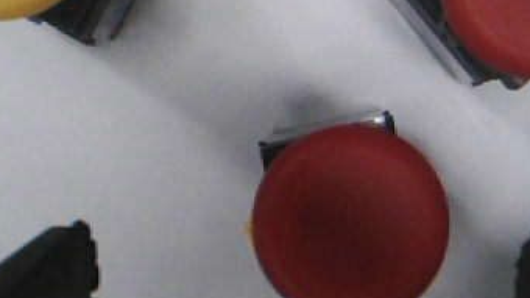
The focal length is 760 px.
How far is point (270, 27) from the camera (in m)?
0.219
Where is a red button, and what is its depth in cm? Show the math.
Pixel: (349, 216)
Edge pixels: (253, 223), (448, 223)
Size in the image = 448 - 253 = 195 px
Real size ≈ 3.7 cm
Depth = focal length * real size / size in the image = 760 * 3.7 / 195 = 14.4 cm
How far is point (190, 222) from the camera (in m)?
0.220
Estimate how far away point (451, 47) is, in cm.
19.1
